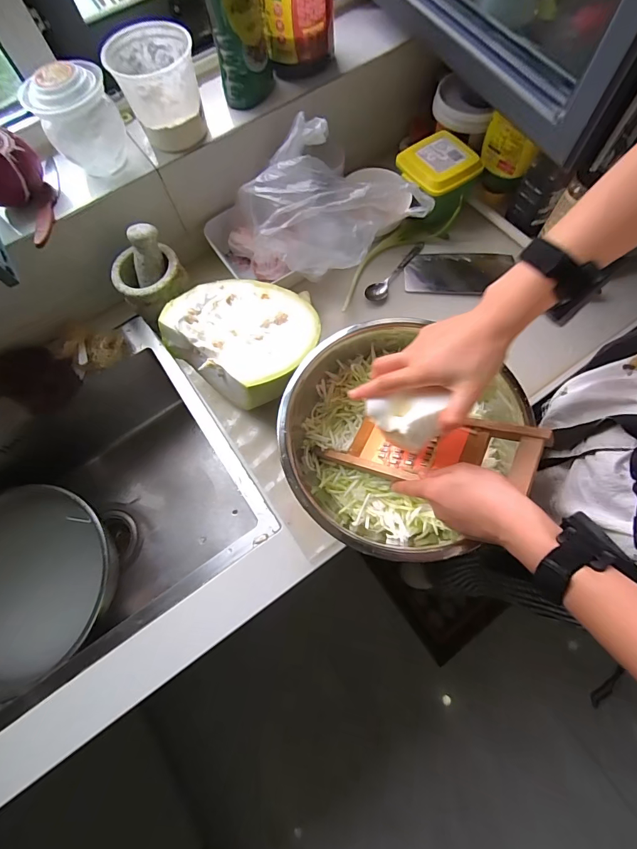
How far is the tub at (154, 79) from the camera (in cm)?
54.8
